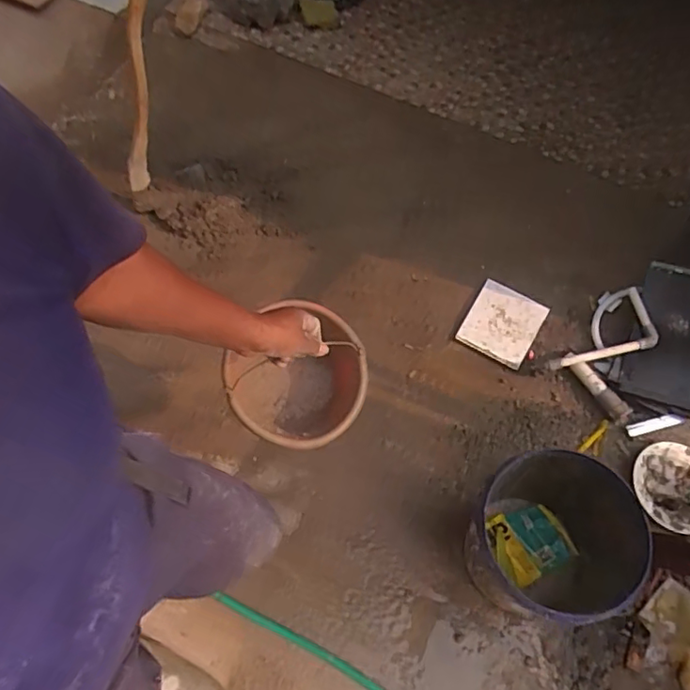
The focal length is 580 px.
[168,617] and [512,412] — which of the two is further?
[512,412]

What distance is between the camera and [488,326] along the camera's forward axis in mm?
1722

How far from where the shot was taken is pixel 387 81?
2.053 meters

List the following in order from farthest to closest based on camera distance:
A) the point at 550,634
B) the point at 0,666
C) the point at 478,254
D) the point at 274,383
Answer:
the point at 478,254, the point at 550,634, the point at 274,383, the point at 0,666

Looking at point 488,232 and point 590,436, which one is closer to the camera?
point 590,436

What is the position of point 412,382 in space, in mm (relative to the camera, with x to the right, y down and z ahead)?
(193, 106, 1658)

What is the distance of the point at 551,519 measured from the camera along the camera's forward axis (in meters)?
1.434

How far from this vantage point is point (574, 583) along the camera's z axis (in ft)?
4.543

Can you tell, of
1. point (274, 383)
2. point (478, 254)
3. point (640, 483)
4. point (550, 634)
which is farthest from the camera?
point (478, 254)

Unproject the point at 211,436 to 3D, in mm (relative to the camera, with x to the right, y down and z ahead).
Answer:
(-366, 251, 1582)

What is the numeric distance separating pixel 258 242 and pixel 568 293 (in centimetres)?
97.4

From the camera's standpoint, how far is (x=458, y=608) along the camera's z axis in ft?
4.506

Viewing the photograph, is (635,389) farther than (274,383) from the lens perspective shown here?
Yes

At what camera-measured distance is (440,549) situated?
1.429 metres

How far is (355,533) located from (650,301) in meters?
1.096

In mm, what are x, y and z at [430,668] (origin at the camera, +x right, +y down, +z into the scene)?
(194, 737, 1316)

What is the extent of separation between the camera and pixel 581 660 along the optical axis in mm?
1338

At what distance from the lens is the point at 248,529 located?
2.738 feet

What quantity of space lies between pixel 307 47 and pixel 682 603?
205.5 centimetres

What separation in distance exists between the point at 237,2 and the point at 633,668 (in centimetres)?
234.2

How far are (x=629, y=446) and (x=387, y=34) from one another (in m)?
1.697

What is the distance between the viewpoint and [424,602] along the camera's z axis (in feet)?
4.536

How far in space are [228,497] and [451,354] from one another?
1058 millimetres
